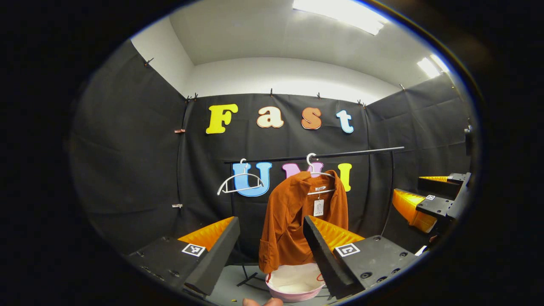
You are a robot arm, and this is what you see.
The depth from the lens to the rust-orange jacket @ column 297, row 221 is 55.6 cm.
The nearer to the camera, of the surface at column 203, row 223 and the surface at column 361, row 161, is the surface at column 203, row 223.
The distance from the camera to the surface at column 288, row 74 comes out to 167.4 cm.
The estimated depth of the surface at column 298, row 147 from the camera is 120.3 cm.
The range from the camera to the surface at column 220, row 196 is 104.3 cm.
